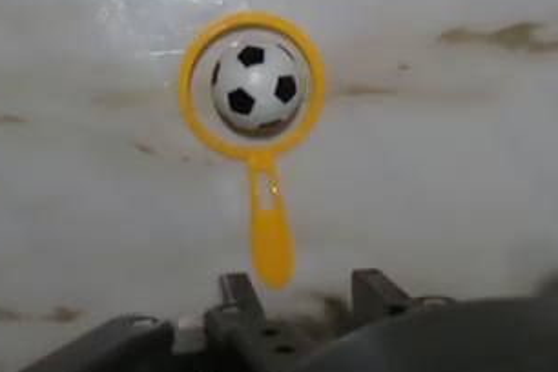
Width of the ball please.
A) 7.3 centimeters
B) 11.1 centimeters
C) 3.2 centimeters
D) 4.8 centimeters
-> C
